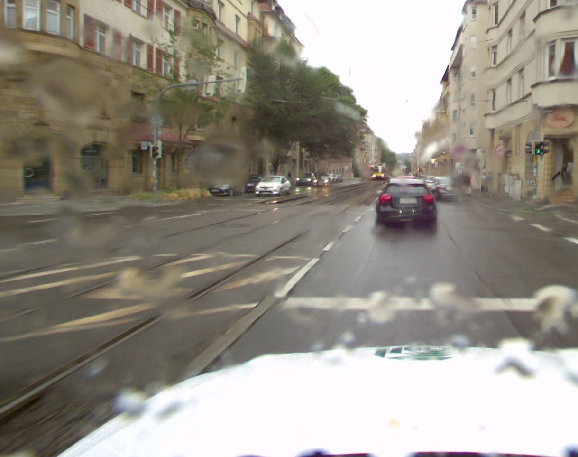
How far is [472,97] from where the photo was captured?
39695 mm

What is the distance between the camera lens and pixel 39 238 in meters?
12.1

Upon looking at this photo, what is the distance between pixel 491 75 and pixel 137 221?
2666cm

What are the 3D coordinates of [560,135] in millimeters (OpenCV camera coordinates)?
(11948, -3970, 17884)

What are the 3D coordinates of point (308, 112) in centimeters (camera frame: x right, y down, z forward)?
(201, -1024, 4124)

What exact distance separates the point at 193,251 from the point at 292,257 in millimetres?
2029

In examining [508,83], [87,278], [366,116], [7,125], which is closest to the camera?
[87,278]

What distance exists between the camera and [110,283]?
6962mm

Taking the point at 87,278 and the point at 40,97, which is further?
the point at 40,97

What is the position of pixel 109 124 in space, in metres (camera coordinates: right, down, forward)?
(-9.33, -5.79, 28.11)

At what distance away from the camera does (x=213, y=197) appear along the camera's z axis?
29.6 meters

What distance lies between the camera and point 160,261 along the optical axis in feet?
27.6

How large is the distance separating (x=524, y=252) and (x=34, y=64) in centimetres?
2275

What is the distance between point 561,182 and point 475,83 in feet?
75.0

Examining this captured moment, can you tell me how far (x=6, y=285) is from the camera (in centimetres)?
706

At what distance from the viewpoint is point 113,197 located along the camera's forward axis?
93.1 ft

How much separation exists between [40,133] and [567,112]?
23.8m

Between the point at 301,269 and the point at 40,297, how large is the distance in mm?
3231

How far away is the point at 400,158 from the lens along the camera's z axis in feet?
41.3

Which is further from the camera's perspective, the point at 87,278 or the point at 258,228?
the point at 258,228

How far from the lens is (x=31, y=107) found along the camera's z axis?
23562 mm

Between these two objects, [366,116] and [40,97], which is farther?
[366,116]

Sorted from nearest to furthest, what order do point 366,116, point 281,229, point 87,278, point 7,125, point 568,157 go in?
point 87,278 → point 281,229 → point 568,157 → point 7,125 → point 366,116
